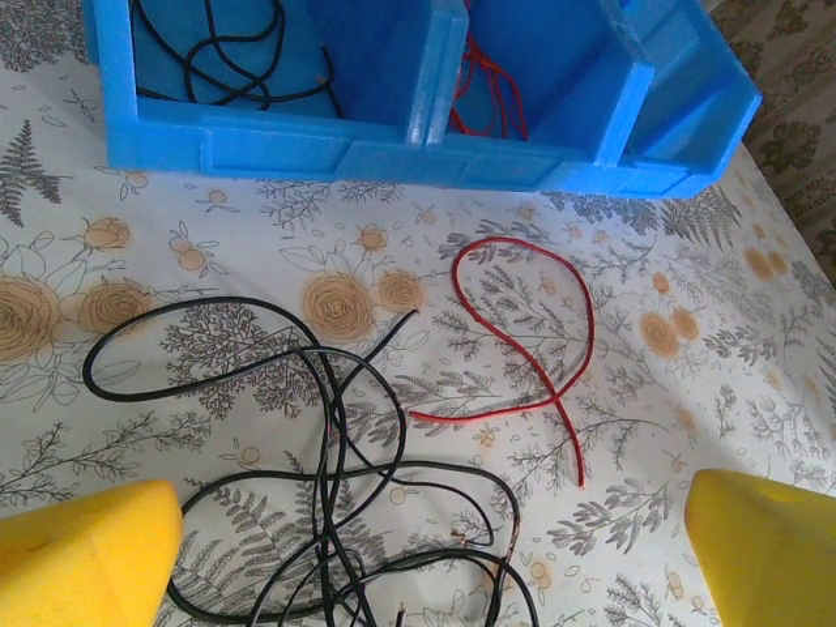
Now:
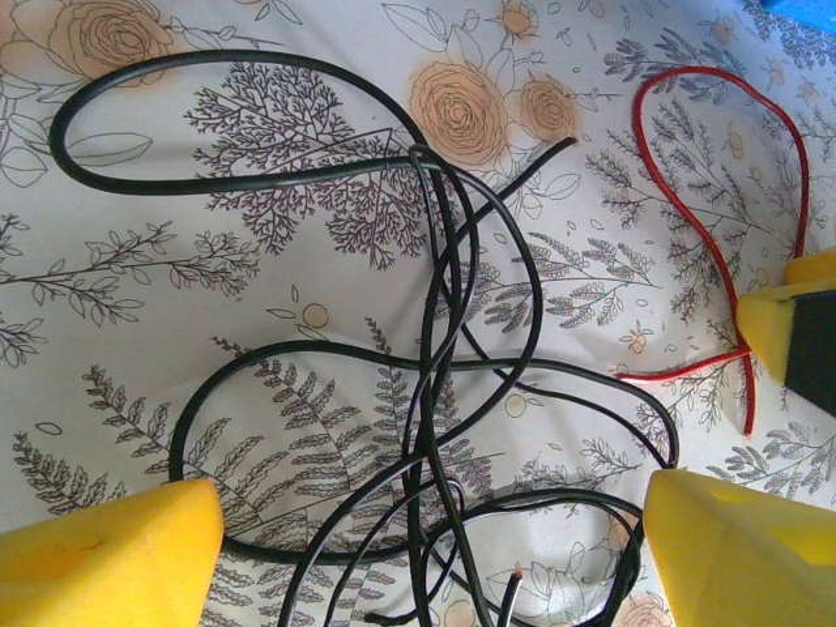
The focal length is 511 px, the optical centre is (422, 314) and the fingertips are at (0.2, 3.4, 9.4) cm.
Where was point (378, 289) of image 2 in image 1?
[292, 431]
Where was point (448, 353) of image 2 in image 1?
[339, 466]
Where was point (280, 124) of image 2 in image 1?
[219, 338]
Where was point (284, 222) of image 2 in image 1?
[225, 398]
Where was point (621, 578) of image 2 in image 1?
[490, 610]
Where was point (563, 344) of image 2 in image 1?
[430, 447]
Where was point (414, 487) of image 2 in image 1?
[323, 559]
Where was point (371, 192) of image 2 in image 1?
[281, 369]
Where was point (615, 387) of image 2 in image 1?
[471, 473]
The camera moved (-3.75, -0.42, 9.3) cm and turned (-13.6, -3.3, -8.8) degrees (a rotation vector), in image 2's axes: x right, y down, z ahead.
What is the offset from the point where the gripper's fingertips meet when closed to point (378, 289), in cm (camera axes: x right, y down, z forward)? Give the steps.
Match in image 1: (292, 431)
Lens distortion: small
Without the rotation = (292, 431) rotated by (13.6, 3.3, 8.8) degrees = (319, 289)
Parallax in x = 319 - 378 = -59 px
Pixels from centre = 319 - 422 = -103 px
Depth = (focal length * move right - pixels from centre * move ahead) / parallax = (511 * (-3.75) - (-103) * 9.3) / (-59) = (-1916.25 - (-957.9)) / (-59) = -958.35 / (-59) = 16.2 cm
Right of the camera = (x - centre x) * depth / focal length = (378 - 422) * 16.2 / 511 = -1.4 cm
Down from the camera = (y - centre y) * depth / focal length = (289 - 314) * 16.2 / 511 = -0.8 cm
From the fingertips = (right, down, depth) - fingertips = (-1.4, -0.8, 16.2) - (0.2, 3.4, 9.4) = (-1.6, -4.2, 6.8) cm
Between the fingers? no
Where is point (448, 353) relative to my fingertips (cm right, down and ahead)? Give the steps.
Match in image 1: (339, 466)
Lens distortion: small
Without the rotation = (339, 466) rotated by (13.6, 3.3, 8.8) degrees = (359, 329)
Parallax in x = 359 - 448 = -89 px
Pixels from centre = 359 - 422 = -63 px
Depth = (focal length * move right - pixels from centre * move ahead) / parallax = (511 * (-3.75) - (-63) * 9.3) / (-89) = (-1916.25 - (-585.9)) / (-89) = -1330.35 / (-89) = 14.9 cm
Right of the camera = (x - centre x) * depth / focal length = (448 - 422) * 14.9 / 511 = 0.8 cm
Down from the camera = (y - centre y) * depth / focal length = (353 - 314) * 14.9 / 511 = 1.1 cm
From the fingertips = (right, down, depth) - fingertips = (0.8, 1.1, 14.9) - (0.2, 3.4, 9.4) = (0.6, -2.3, 5.5) cm
Between the fingers? no
